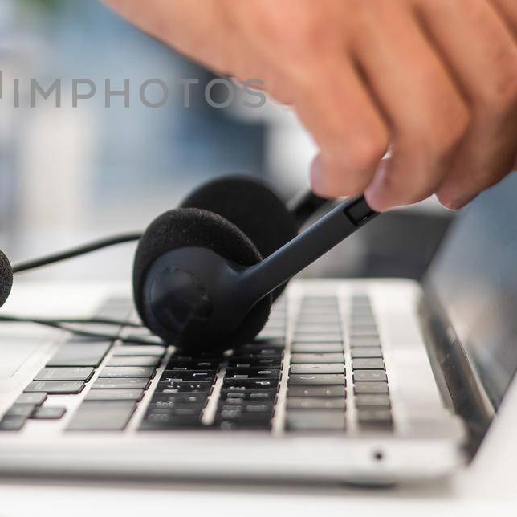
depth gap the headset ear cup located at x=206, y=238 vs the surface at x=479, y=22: 7.8 cm
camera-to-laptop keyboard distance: 49.1 cm
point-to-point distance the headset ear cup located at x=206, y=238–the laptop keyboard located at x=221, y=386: 6.1 cm
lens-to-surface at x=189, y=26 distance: 47.0 cm
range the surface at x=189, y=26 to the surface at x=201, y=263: 9.1 cm
